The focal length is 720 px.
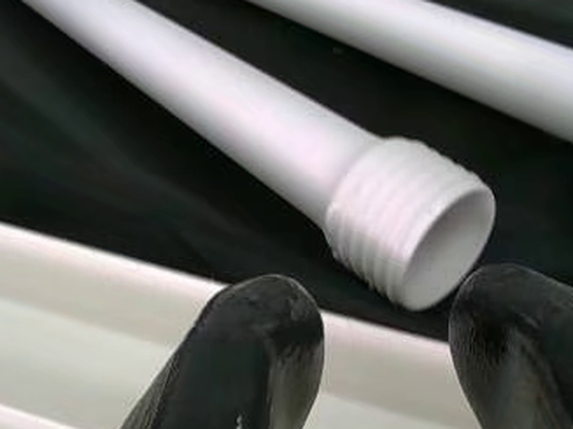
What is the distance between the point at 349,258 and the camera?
0.24 metres

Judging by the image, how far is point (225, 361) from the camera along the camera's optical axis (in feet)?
0.23

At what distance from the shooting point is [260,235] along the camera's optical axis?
27.0cm

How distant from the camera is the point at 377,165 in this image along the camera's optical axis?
0.784 feet

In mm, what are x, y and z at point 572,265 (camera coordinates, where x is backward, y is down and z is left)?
(-256, 19, -104)

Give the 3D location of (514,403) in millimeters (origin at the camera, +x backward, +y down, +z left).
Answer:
(-75, 20, -25)

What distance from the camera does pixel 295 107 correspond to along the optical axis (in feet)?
0.90

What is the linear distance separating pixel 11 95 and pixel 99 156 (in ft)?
0.23

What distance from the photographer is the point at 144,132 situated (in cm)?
32.5

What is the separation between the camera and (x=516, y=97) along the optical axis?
28.9cm

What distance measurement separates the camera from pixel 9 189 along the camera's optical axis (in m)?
0.29

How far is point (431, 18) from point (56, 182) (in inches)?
6.92

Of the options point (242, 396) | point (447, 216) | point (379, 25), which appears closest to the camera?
point (242, 396)

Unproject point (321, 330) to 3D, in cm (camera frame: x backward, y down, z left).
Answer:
(-9.3, 1.5, -0.5)

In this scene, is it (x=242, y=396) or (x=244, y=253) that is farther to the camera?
(x=244, y=253)

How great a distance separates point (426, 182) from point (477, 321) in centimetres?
14.5

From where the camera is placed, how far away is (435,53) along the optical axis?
0.32m

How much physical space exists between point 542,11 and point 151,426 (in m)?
0.44

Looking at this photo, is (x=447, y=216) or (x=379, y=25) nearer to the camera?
(x=447, y=216)

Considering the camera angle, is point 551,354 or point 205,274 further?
point 205,274

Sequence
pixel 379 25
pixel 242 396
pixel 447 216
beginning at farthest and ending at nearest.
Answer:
pixel 379 25 → pixel 447 216 → pixel 242 396

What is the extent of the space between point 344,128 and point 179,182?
0.08 meters

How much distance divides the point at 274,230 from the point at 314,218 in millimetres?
21
